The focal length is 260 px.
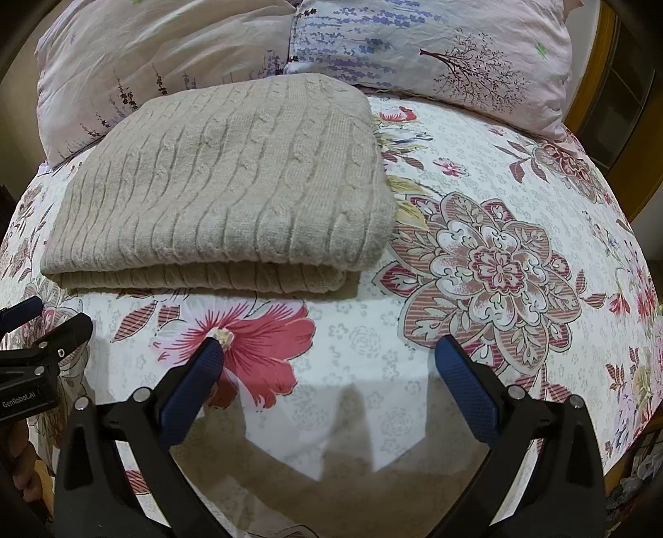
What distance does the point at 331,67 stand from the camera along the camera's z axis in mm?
213

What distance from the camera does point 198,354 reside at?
86 mm

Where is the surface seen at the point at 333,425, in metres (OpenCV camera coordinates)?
(0.001, 0.064, 0.090)

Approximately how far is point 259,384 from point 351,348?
43 millimetres

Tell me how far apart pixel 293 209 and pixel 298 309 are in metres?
0.047

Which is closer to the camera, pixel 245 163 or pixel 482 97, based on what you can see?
pixel 245 163

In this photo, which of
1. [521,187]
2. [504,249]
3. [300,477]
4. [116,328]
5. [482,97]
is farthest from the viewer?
[482,97]

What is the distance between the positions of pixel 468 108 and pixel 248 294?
31.6cm

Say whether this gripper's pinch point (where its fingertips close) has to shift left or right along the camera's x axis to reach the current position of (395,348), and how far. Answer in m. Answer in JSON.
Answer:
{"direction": "right", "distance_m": 0.027}

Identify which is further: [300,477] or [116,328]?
[116,328]

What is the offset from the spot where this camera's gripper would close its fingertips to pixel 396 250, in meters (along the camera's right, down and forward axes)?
(0.034, -0.047, 0.004)

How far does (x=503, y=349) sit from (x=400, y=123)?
0.210 metres

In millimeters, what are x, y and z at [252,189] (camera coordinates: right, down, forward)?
(-34, -35, 102)

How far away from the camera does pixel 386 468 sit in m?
0.080

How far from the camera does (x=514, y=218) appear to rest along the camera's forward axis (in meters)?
0.148

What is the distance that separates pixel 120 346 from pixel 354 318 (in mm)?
132

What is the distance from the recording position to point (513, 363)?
3.93 inches

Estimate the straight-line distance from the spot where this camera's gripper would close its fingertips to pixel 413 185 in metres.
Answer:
0.115

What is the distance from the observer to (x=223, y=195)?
10.1cm

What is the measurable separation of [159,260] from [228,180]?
0.162 feet

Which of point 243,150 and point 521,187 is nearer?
point 243,150

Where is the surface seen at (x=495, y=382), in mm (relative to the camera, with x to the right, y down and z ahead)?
(57, 39, 68)

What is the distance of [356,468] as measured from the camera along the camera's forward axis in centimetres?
8.0

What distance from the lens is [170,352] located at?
0.103 meters

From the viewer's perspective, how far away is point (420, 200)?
15.4 centimetres

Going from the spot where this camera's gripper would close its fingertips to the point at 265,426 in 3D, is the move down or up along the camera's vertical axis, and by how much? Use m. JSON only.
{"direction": "down", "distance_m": 0.029}

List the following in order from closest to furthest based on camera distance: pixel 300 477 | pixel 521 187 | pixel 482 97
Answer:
pixel 300 477 → pixel 521 187 → pixel 482 97
